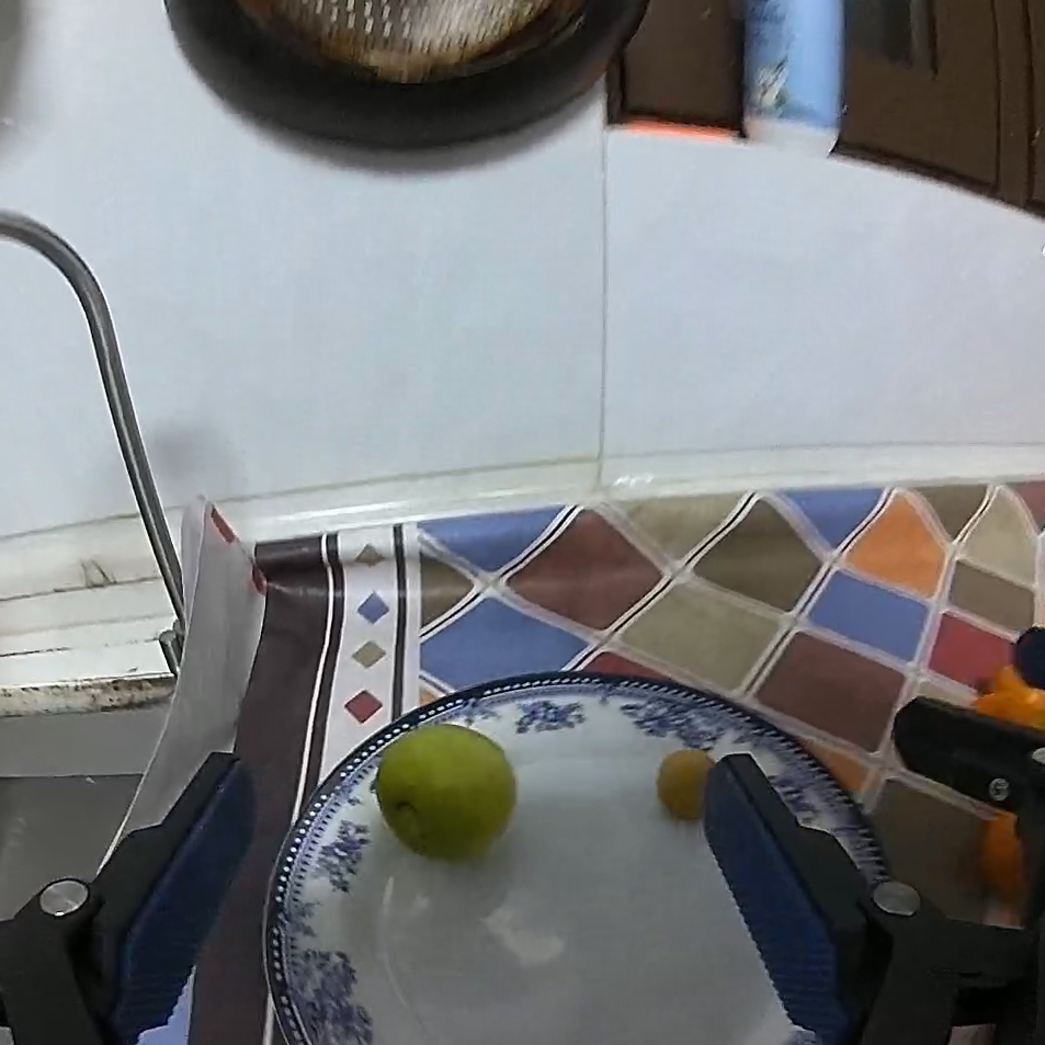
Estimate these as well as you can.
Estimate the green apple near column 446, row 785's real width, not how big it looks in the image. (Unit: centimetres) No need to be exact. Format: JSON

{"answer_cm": 5}

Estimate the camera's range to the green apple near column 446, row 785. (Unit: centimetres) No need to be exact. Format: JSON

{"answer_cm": 21}

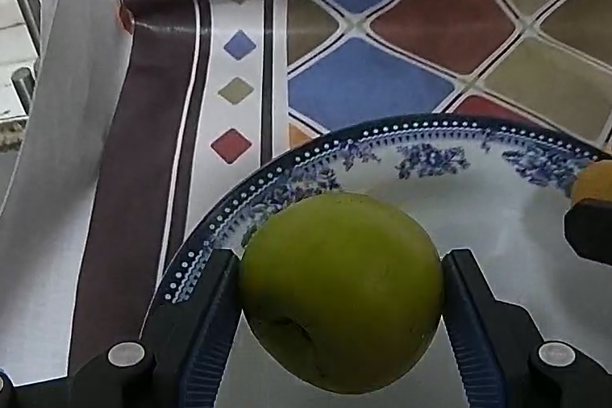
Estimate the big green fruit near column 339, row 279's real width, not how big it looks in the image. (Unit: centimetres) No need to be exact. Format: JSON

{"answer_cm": 4}

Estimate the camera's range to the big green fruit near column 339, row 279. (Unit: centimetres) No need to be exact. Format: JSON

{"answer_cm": 9}

